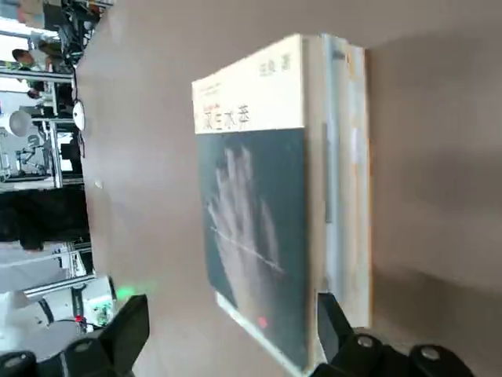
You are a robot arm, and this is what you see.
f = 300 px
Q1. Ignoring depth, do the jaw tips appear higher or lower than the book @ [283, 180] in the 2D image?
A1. In the 2D image, the jaw tips appear lower than the book @ [283, 180].

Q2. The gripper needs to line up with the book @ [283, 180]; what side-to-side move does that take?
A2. 2.8 centimeters to the right or so.

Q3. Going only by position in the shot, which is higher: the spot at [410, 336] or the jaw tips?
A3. The jaw tips are higher in the shot.

